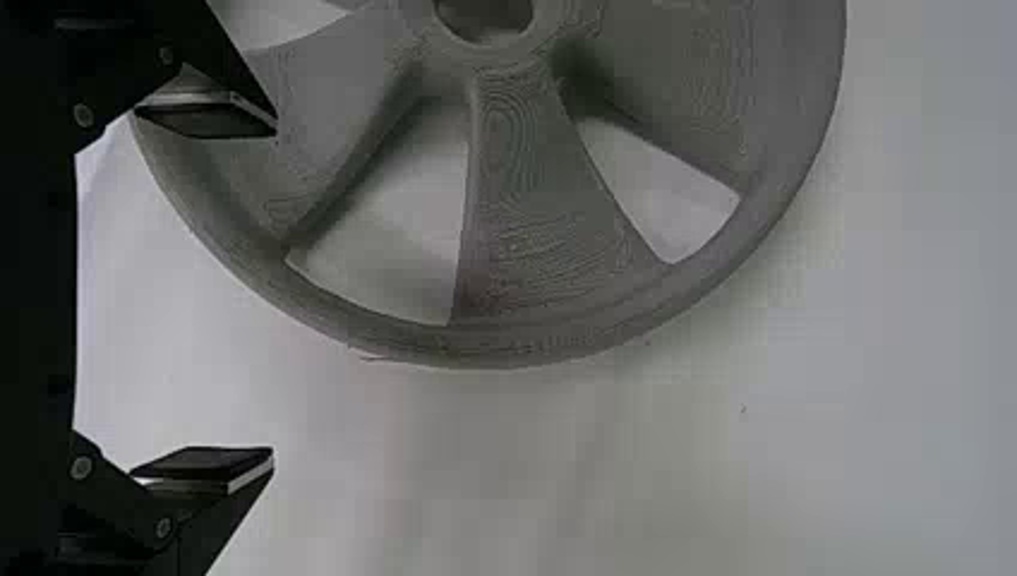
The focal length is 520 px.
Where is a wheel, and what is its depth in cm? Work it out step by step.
Pixel: (715, 70)
Opposite edges: (161, 183), (799, 183)
Apparent size = 799 - 161 = 638 px
Real size ≈ 24.8 cm
Depth = focal length * real size / apparent size = 520 * 24.8 / 638 = 20.2 cm
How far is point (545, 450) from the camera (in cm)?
23.6
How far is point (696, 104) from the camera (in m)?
0.23
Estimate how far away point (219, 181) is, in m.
0.21
